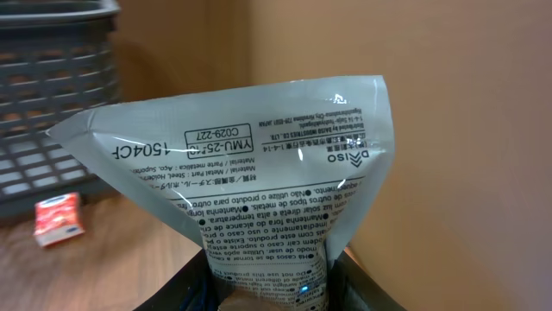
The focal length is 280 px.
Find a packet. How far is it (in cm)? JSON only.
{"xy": [254, 164], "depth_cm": 6.6}
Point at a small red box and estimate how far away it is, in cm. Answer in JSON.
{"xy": [58, 225], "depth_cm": 38.1}
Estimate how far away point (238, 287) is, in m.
0.075
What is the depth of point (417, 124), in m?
0.265
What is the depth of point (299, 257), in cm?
7.0
